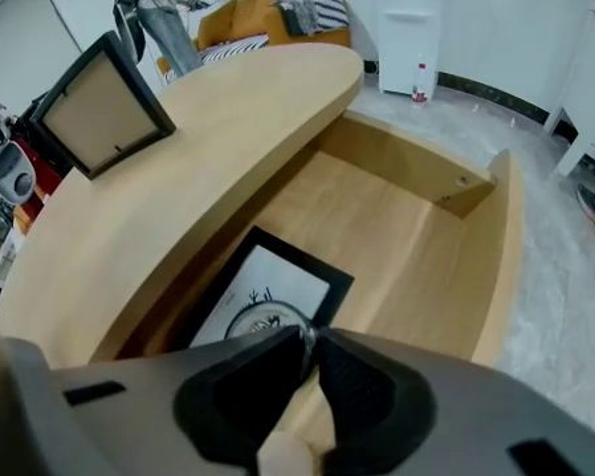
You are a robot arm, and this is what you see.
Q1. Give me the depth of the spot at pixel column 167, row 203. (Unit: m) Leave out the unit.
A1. 0.112

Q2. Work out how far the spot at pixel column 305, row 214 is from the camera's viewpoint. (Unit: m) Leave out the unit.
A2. 0.215

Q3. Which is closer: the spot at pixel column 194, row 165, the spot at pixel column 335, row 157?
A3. spot at pixel column 194, row 165

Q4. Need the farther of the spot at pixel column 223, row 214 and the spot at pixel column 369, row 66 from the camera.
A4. spot at pixel column 369, row 66

